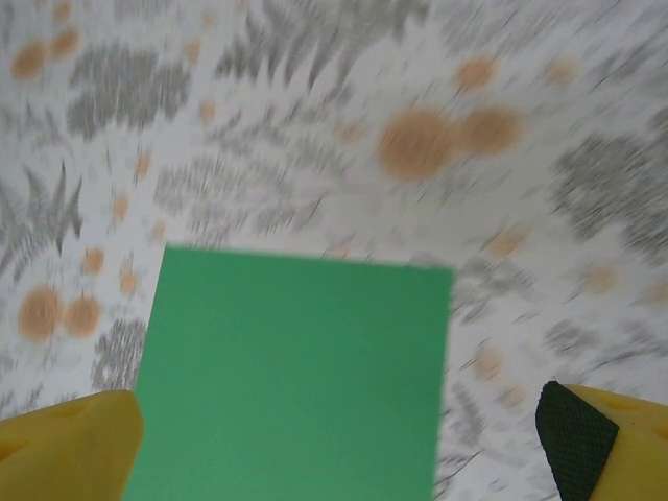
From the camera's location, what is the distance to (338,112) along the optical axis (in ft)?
0.86

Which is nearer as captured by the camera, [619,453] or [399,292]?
[619,453]

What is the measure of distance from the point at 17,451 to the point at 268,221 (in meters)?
0.20

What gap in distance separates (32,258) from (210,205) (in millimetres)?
158

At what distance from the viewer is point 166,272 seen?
0.896ft

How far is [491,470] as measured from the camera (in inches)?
7.66

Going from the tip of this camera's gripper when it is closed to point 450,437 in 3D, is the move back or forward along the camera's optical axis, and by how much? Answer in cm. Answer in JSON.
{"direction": "forward", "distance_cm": 10.9}

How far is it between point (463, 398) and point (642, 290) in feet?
0.33

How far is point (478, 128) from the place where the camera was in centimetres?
23.4

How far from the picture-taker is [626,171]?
0.679 feet

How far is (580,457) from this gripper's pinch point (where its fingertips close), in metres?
0.05

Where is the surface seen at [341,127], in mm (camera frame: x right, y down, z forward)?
(3, -78, 260)

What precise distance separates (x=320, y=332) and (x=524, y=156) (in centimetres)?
15.0

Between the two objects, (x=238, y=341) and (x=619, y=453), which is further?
(x=238, y=341)

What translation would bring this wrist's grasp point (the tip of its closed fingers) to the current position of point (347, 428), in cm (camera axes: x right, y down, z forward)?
(0.4, 6.0, 12.4)

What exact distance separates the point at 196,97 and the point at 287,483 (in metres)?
0.26

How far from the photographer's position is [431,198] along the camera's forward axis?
23.3 cm

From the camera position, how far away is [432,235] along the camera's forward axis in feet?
0.75

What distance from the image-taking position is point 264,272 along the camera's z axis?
0.25 metres

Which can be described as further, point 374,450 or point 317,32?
point 317,32

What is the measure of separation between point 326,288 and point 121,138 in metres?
0.21

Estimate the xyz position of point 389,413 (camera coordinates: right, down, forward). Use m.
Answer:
(0.028, 0.086, 0.213)

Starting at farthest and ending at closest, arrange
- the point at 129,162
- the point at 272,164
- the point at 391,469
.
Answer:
the point at 129,162, the point at 272,164, the point at 391,469

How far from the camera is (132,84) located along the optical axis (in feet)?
1.06

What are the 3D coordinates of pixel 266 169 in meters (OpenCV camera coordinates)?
(-0.046, -0.053, 0.269)

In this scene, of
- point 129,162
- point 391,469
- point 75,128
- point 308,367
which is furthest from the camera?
point 75,128

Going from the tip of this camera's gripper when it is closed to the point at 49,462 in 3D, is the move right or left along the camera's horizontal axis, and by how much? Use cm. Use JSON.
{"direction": "left", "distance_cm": 4.7}
